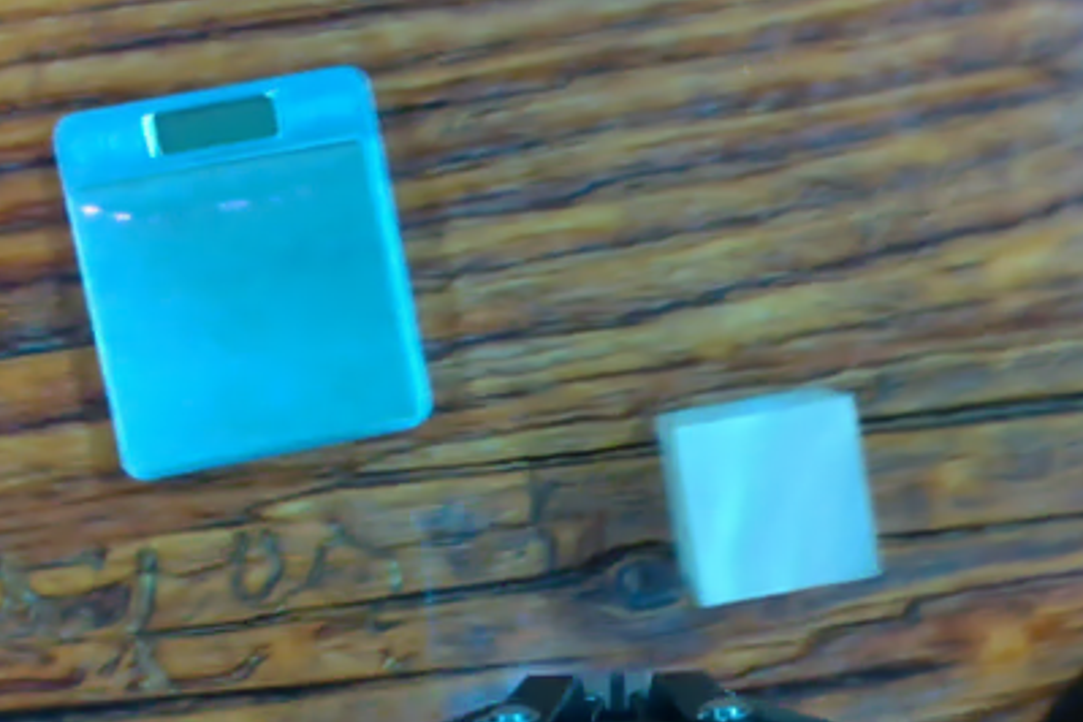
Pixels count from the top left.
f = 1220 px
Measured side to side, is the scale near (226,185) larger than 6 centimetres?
Yes
